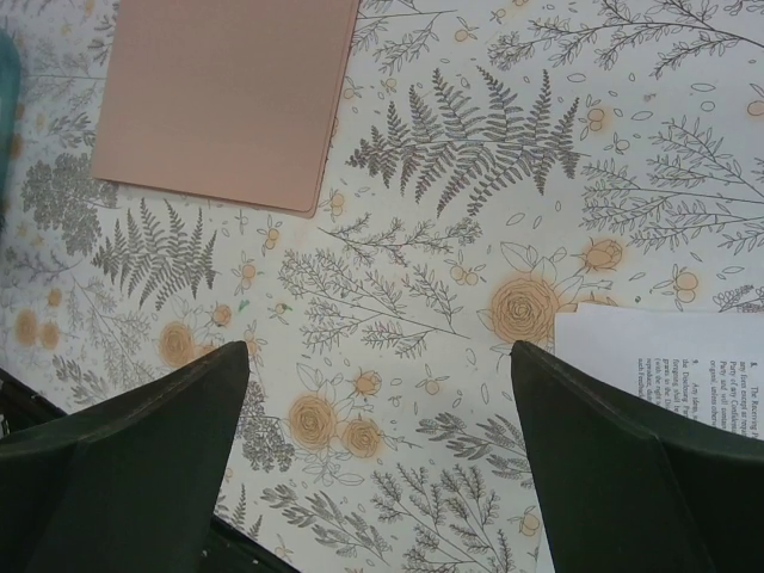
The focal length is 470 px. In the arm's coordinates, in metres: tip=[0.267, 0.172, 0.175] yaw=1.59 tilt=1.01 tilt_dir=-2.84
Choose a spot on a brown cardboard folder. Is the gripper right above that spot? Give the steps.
Brown cardboard folder: pixel (221, 96)
Spot straight below the gripper: (485, 340)
Gap right in the picture ≈ -0.217 m
Gap up in the picture ≈ 0.202 m
Picture right, in the arm's axes = (cos(yaw), sin(yaw)) = (cos(1.59), sin(1.59)) = (-0.019, 1.000)
Picture up, in the arm's axes = (-sin(yaw), cos(yaw)) = (-1.000, -0.019)
Move = gap right × picture right + gap up × picture up = -0.217 × (-0.019, 1.000) + 0.202 × (-1.000, -0.019) = (-0.198, -0.221) m
Target = tip + move = (0.267, 0.172) + (-0.198, -0.221) = (0.069, -0.049) m
Length of the move = √((-0.198)² + (-0.221)²) = 0.297 m
Lined up (within 0.02 m)? 0.297 ≥ 0.02, so no
